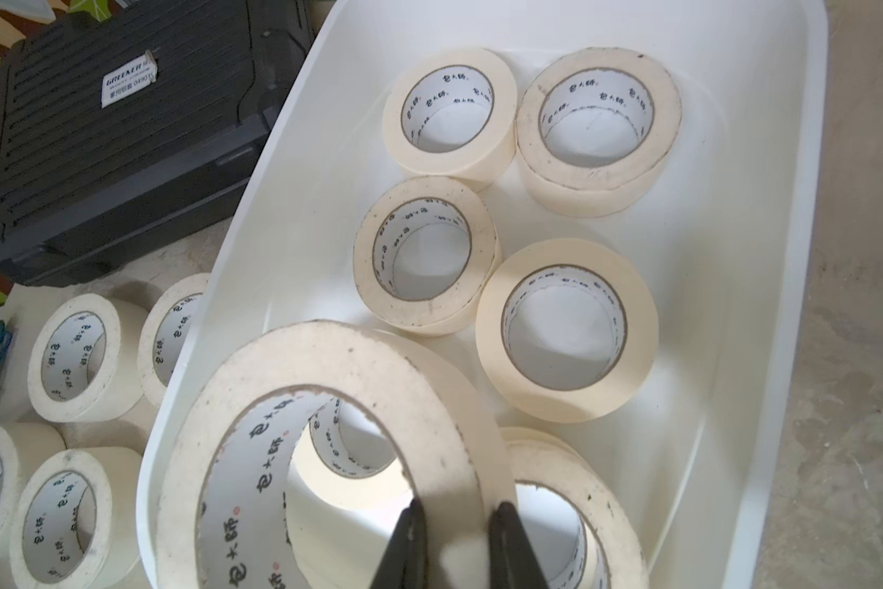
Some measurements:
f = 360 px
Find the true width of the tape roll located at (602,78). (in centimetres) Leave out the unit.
11
